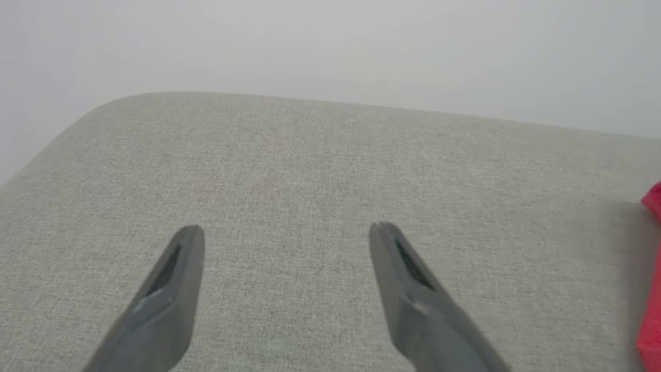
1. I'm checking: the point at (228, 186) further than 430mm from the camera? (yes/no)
no
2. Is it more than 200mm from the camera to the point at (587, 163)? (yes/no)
yes
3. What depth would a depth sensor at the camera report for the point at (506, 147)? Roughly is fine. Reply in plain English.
The camera is separated from the point at (506, 147) by 362mm.
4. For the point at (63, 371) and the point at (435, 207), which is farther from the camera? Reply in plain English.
Of the point at (63, 371) and the point at (435, 207), the more distant from the viewpoint is the point at (435, 207).
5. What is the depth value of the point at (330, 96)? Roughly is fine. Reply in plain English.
The point at (330, 96) has a depth from the camera of 601mm.
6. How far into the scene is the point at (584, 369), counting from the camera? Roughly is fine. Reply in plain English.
The point at (584, 369) lies at roughly 209mm from the camera.
